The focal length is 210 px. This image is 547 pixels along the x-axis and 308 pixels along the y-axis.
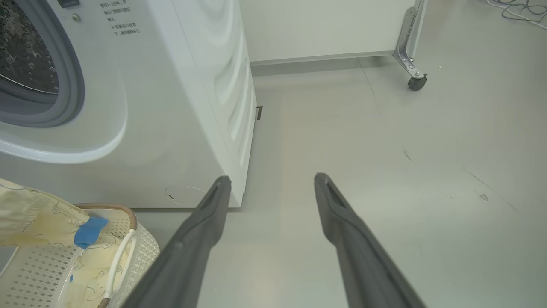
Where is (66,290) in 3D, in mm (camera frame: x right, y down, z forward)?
(-459, 299, 443)

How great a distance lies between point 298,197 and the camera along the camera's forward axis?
21.57 inches

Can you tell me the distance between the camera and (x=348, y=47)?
2.762 feet

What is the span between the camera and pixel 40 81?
0.314 meters

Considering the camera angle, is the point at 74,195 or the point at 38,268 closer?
the point at 38,268

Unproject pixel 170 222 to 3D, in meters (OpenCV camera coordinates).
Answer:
(-0.264, 0.174, 0.541)

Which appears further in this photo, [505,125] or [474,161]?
[505,125]

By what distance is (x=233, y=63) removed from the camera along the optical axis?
0.489 m

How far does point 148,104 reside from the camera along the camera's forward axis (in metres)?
0.288

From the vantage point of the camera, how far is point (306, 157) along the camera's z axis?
631 mm

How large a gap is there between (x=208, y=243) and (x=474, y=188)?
2.194 ft

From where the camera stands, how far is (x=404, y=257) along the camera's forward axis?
16.86 inches

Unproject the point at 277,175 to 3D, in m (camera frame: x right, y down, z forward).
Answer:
(0.011, 0.059, 0.603)

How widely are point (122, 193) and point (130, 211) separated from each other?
11.5cm

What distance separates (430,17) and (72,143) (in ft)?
5.725

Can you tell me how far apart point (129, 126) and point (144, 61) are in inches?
5.00

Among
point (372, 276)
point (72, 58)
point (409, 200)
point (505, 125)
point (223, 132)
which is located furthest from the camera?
point (505, 125)

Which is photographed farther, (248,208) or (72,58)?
(248,208)

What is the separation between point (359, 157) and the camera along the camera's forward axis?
1.999 ft

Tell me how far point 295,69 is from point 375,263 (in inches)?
40.04

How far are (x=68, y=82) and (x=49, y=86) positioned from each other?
3.18 inches

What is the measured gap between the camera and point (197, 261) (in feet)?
0.230

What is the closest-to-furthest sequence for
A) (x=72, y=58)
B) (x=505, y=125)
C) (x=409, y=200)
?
(x=72, y=58), (x=409, y=200), (x=505, y=125)
